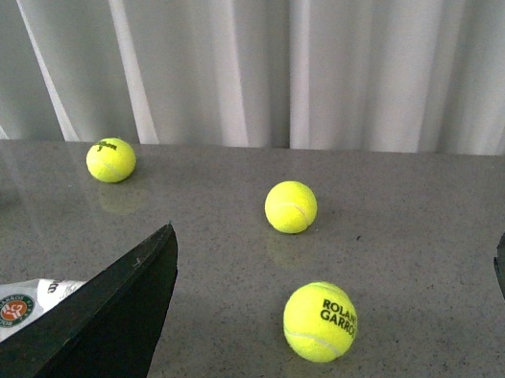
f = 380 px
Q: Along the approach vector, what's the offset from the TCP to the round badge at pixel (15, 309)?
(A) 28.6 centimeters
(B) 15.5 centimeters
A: B
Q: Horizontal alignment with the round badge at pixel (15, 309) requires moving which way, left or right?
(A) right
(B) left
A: B
